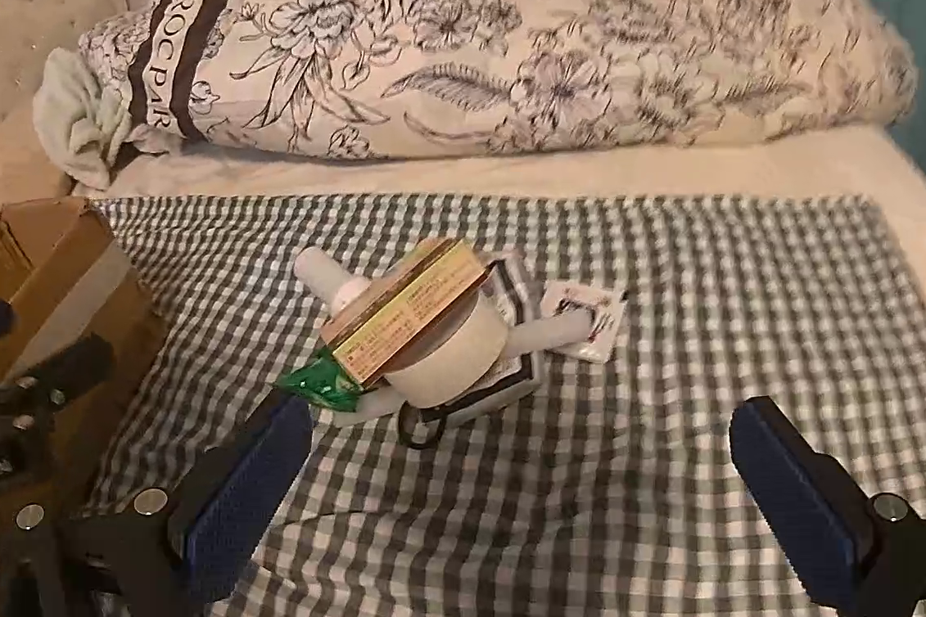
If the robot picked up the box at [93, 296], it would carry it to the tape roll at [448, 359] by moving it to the right in the frame.
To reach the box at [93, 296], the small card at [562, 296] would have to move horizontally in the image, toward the left.
